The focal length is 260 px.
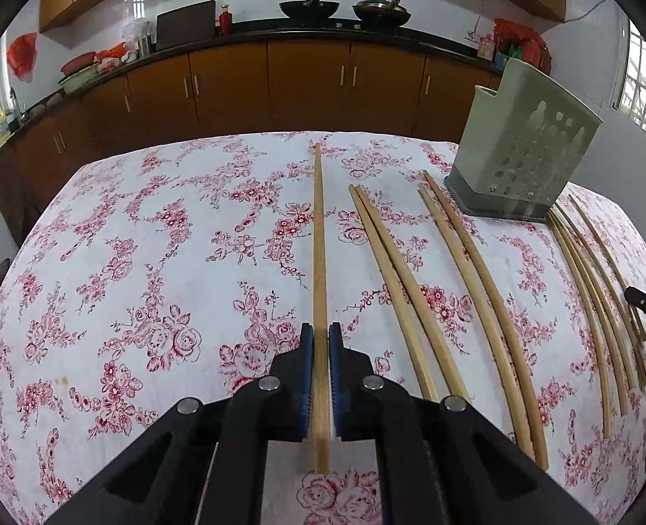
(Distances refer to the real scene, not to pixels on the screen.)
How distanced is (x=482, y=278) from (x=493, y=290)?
0.013 m

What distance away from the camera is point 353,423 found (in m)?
0.061

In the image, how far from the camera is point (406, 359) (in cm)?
12.5

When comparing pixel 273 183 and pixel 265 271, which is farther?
pixel 273 183

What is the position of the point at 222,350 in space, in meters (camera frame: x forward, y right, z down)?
(0.122, -0.051, 0.045)

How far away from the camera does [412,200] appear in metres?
0.211

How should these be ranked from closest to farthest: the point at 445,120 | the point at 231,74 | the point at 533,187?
the point at 533,187, the point at 231,74, the point at 445,120

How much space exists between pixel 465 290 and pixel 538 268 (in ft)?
0.306

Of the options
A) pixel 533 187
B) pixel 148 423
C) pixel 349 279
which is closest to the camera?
pixel 148 423

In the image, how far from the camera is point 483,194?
0.193m

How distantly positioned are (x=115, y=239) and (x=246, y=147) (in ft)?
0.521

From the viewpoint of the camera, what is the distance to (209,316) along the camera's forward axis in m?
0.133

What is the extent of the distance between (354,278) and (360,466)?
0.340 feet

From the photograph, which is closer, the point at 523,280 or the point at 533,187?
the point at 523,280

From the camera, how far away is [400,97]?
3.659ft

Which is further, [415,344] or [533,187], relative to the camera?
[533,187]

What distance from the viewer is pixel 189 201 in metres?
0.196

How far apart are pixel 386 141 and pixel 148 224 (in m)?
0.263

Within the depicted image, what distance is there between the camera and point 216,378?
0.112m

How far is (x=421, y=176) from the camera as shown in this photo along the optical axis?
238 millimetres

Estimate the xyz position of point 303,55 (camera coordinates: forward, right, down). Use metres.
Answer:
(0.929, -0.087, -0.945)

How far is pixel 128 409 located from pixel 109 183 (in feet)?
0.846

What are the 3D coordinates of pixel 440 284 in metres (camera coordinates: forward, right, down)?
(0.156, 0.075, 0.014)
